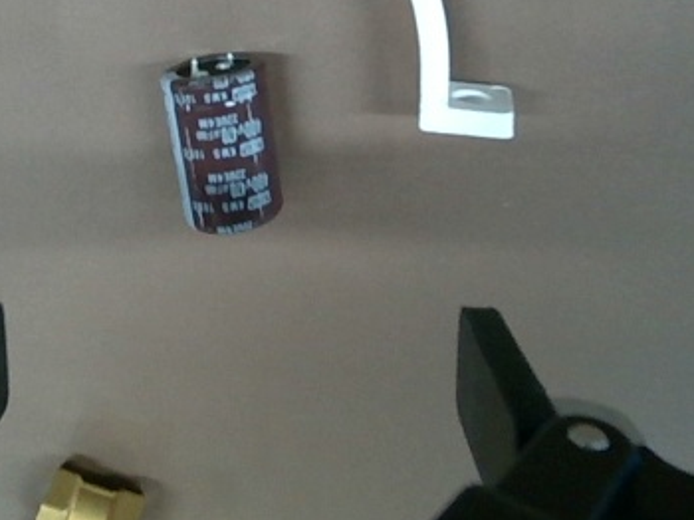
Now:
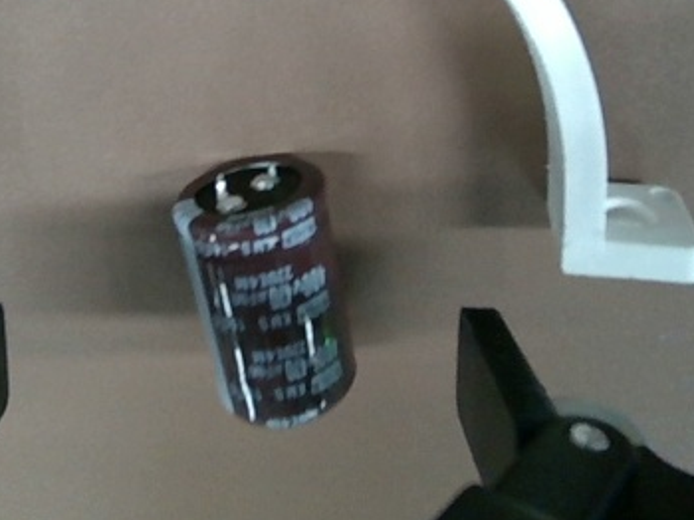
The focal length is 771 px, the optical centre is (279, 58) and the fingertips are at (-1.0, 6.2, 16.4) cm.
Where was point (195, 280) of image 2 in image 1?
[172, 125]
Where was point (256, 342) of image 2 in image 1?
[211, 167]
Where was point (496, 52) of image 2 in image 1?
out of view
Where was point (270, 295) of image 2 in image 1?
[222, 133]
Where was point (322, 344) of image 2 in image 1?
[256, 175]
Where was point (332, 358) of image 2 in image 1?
[263, 187]
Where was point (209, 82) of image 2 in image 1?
out of view
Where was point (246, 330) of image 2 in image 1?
[205, 158]
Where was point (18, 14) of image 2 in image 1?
out of view
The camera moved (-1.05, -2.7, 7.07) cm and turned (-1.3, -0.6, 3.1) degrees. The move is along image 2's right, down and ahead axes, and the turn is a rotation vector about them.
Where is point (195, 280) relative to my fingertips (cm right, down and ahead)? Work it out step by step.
Same point in image 1: (172, 125)
Lens distortion: small
Corrected for the turn = (172, 125) rotated by (1.3, 0.6, -3.1) degrees = (184, 113)
Disparity in y = 113 - 280 = -167 px
Pixels from centre = 113 - 58 = 55 px
Depth = (focal length * move down - pixels from centre * move ahead) / disparity = (771 * (-2.7) - 55 * 7.07) / (-167) = (-2081.7 - 388.85) / (-167) = -2470.55 / (-167) = 14.8 cm
Right of the camera = (x - centre x) * depth / focal length = (195 - 279) * 14.8 / 771 = -1.6 cm
Down from the camera = (y - centre y) * depth / focal length = (280 - 58) * 14.8 / 771 = 4.3 cm
From the fingertips = (right, down, depth) - fingertips = (-1.6, 4.3, 14.8) - (-1.0, 6.2, 16.4) = (-0.6, -1.9, -1.6) cm
Between the fingers? no
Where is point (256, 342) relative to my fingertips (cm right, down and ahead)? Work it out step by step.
Same point in image 1: (211, 167)
Lens distortion: small
Corrected for the turn = (211, 167) rotated by (1.3, 0.6, -3.1) degrees = (225, 152)
Disparity in y = 152 - 342 = -190 px
Pixels from centre = 152 - 58 = 94 px
Depth = (focal length * move down - pixels from centre * move ahead) / disparity = (771 * (-2.7) - 94 * 7.07) / (-190) = (-2081.7 - 664.58) / (-190) = -2746.28 / (-190) = 14.5 cm
Right of the camera = (x - centre x) * depth / focal length = (256 - 279) * 14.5 / 771 = -0.4 cm
Down from the camera = (y - centre y) * depth / focal length = (342 - 58) * 14.5 / 771 = 5.3 cm
From the fingertips = (right, down, depth) - fingertips = (-0.4, 5.3, 14.5) - (-1.0, 6.2, 16.4) = (0.6, -0.9, -1.9) cm
Between the fingers? maybe
